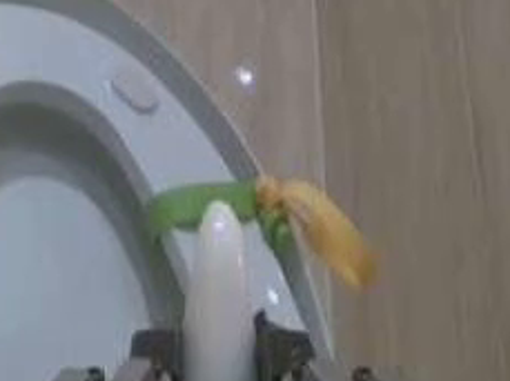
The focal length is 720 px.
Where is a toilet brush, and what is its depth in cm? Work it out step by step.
Pixel: (219, 317)
Edges: (183, 317), (252, 320)
Size in the image = sqrt((252 - 183)^2 + (320 - 317)^2) = 69 px
Real size ≈ 1.8 cm
Distance = focal length * real size / size in the image = 720 * 1.8 / 69 = 18.8 cm
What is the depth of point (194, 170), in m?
0.53
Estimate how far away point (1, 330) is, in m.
0.47
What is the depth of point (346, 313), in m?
0.94
